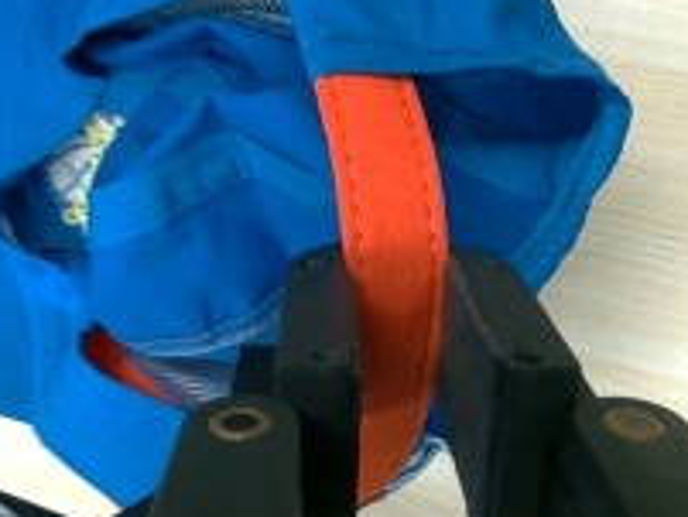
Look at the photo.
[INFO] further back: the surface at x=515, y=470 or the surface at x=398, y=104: the surface at x=398, y=104
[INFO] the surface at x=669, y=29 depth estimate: 198 millimetres
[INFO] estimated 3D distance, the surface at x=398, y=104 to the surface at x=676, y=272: 125 millimetres
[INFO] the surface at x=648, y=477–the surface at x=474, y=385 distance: 25 millimetres
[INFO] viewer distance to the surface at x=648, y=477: 64 millimetres
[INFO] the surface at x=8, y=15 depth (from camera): 241 millimetres
